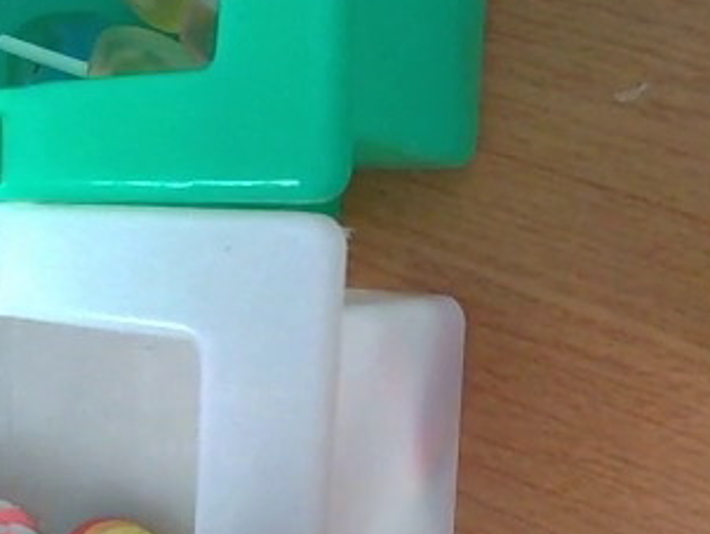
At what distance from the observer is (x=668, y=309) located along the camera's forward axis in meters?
0.131

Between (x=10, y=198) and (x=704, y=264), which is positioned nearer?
(x=10, y=198)

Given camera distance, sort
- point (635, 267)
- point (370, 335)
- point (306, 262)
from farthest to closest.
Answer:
point (635, 267), point (370, 335), point (306, 262)

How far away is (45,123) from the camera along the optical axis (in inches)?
3.05

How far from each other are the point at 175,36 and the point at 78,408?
71 mm

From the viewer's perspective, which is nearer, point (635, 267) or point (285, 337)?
point (285, 337)

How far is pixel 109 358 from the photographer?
0.165 metres

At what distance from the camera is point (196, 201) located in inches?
2.92

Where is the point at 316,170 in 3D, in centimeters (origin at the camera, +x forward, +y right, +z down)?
(7.0, -0.3, -0.7)

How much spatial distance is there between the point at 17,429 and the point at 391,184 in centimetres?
8.9

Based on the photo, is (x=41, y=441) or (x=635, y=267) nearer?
(x=635, y=267)

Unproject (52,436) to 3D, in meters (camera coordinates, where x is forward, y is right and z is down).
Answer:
(0.172, -0.058, 0.033)

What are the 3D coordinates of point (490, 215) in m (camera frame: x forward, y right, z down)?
(0.141, 0.020, -0.008)

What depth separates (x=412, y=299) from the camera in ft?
0.422

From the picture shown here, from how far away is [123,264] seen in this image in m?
0.073

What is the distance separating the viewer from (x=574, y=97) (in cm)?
13.6

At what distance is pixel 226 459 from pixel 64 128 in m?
0.031

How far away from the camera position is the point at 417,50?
11.6 cm

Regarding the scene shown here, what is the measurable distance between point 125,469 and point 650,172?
0.101m

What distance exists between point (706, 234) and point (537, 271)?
23 mm

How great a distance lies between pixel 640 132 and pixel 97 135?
8.4cm

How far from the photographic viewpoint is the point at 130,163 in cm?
7.5

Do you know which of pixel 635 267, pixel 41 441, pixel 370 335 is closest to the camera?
pixel 370 335
